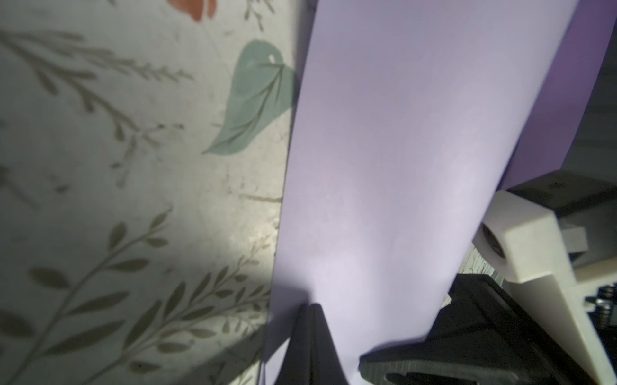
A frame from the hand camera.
In the gripper frame, what's the up/down move from the current aim to the paper at pixel [400, 167]? Answer in cm.
up: 6.0 cm
how far forward must the claw go to be level with the paper at pixel [400, 167]
Answer in cm.
1.0 cm
If I wanted my jaws lined up with the paper at pixel [400, 167], how far would I slide sideways? Answer in cm.
right: 3.3 cm
